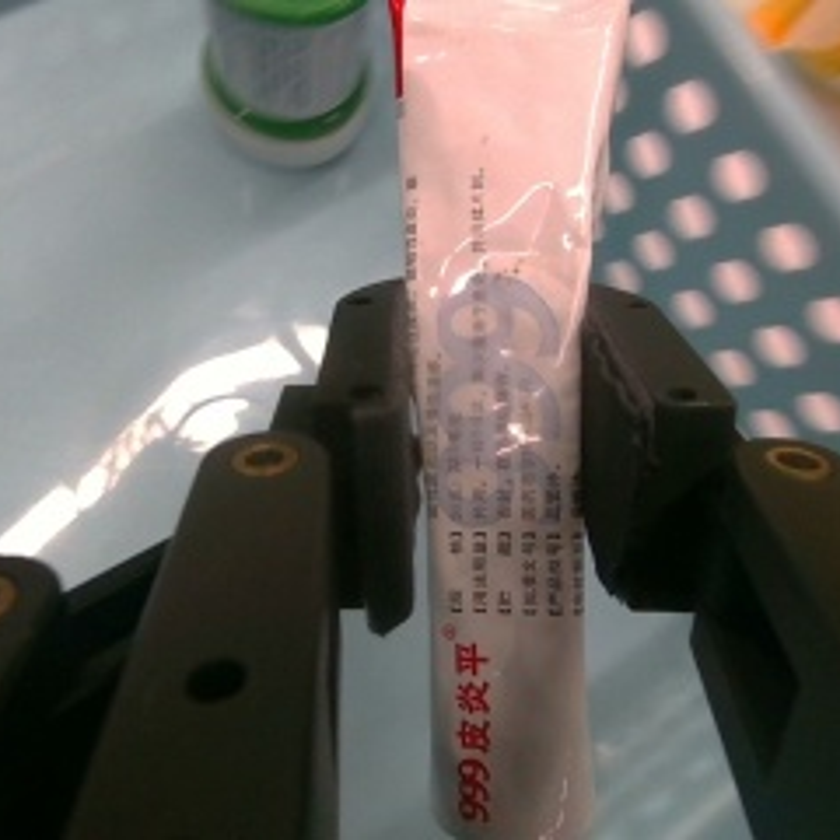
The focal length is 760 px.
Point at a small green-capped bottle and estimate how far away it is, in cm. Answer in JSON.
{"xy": [285, 47], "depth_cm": 14.8}
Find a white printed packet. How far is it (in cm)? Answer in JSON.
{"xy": [505, 78], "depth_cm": 8.9}
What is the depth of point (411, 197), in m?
0.092
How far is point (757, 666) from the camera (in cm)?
7.5
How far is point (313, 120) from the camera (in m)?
0.175
